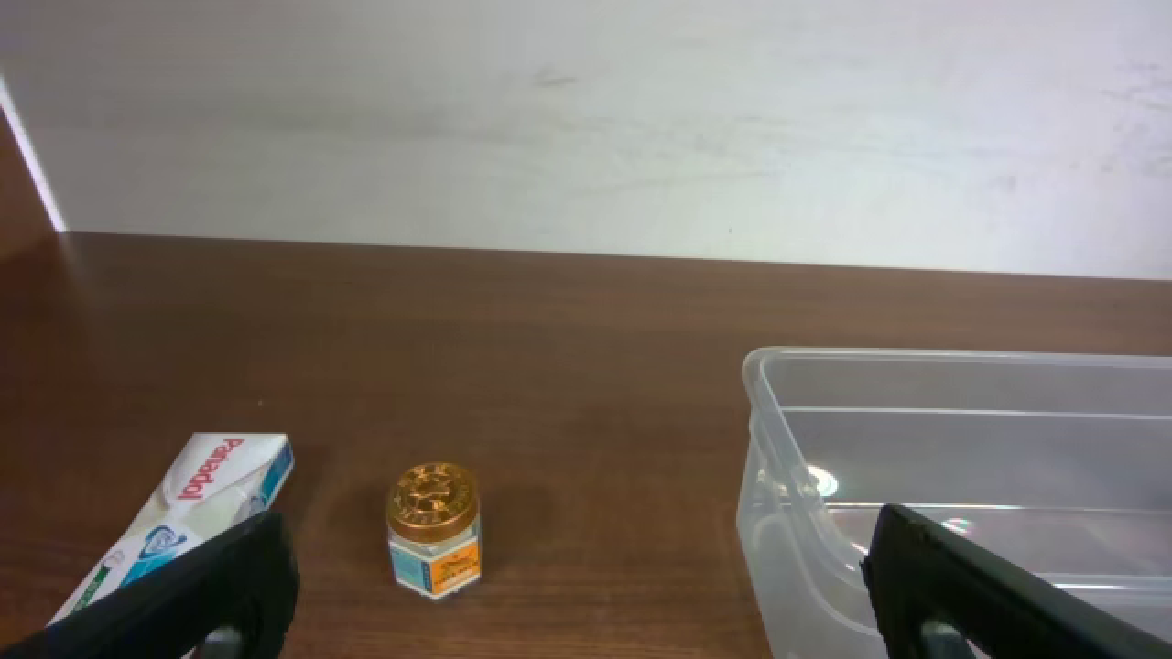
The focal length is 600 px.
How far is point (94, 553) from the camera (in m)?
0.284
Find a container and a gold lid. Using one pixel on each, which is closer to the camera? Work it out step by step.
Container: at (1015, 442), depth ≈ 30.9 cm
Gold lid: at (433, 504), depth ≈ 25.8 cm
Compare the depths: 25.8 < 30.9
Answer: gold lid
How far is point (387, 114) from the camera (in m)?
0.568
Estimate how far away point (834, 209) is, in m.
0.607
